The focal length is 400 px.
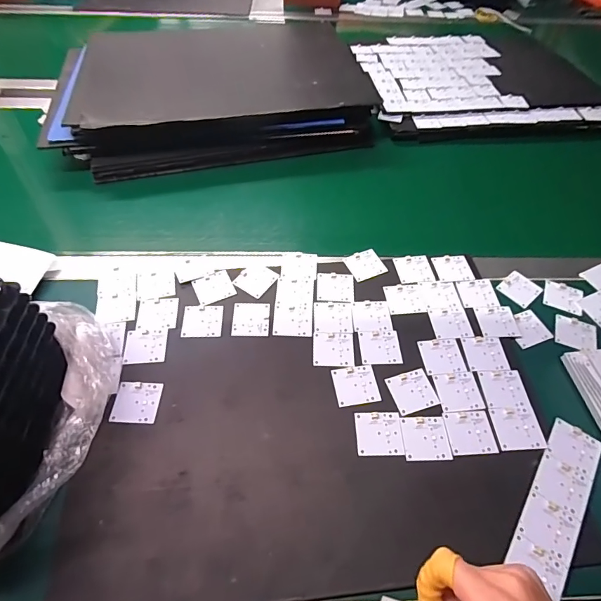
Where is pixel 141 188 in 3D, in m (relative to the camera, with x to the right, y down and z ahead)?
(-0.253, -0.178, 0.642)

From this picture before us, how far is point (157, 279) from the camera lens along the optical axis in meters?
0.521

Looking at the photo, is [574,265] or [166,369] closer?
[166,369]

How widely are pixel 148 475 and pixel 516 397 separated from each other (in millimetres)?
394

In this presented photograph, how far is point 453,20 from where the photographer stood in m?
1.096

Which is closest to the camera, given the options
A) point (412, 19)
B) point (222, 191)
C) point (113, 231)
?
point (113, 231)

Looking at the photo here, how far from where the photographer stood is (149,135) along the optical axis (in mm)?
626

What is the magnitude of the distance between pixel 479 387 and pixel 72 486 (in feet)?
1.412

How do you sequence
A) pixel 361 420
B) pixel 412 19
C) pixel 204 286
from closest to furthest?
1. pixel 361 420
2. pixel 204 286
3. pixel 412 19

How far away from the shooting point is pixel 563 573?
34.8 centimetres

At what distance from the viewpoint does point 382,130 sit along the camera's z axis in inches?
29.22

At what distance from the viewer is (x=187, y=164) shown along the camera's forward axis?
2.192ft

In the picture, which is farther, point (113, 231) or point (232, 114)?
point (232, 114)

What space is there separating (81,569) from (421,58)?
1.034 m

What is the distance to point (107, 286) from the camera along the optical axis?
0.510 meters

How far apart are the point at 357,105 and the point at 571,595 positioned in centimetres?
67.7

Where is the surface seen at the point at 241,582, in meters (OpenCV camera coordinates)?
(-0.050, 0.241, 0.344)

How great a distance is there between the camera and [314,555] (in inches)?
14.17

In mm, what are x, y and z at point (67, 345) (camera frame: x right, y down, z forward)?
(-234, 46, 405)

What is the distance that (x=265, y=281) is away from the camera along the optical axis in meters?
0.526

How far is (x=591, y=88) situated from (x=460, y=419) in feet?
2.640

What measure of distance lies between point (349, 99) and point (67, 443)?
2.080 feet

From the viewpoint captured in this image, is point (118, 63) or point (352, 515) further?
point (118, 63)
